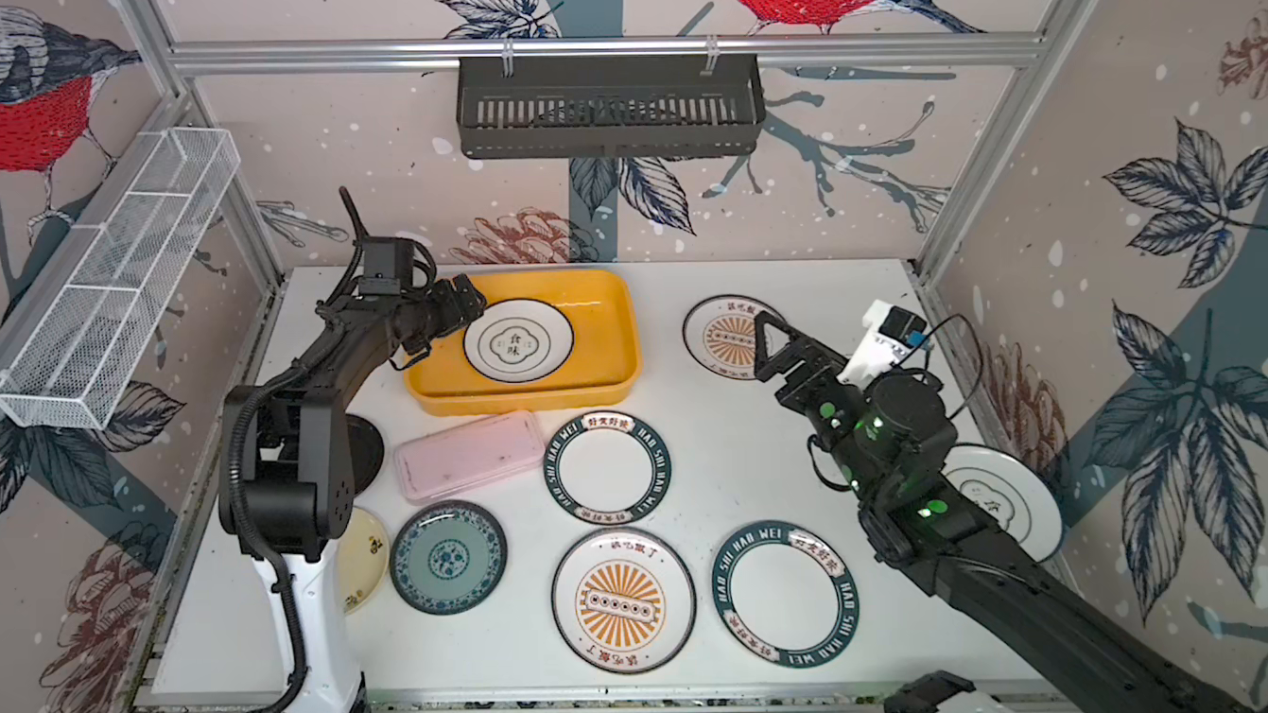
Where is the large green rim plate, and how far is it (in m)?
(784, 591), 0.861 m
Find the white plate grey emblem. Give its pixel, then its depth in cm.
(516, 341), 110.7 cm
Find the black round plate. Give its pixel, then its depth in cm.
(365, 451), 97.2 cm
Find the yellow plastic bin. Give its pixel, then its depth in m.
(603, 366), 1.066 m
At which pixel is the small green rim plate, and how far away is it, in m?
(604, 466), 0.974 m
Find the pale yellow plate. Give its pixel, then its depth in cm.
(362, 559), 88.8 cm
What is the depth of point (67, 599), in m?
0.772
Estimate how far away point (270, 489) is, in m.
0.551
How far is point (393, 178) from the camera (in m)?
1.125
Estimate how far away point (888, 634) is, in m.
0.807
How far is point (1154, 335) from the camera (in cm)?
77.2
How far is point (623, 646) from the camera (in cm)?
82.2
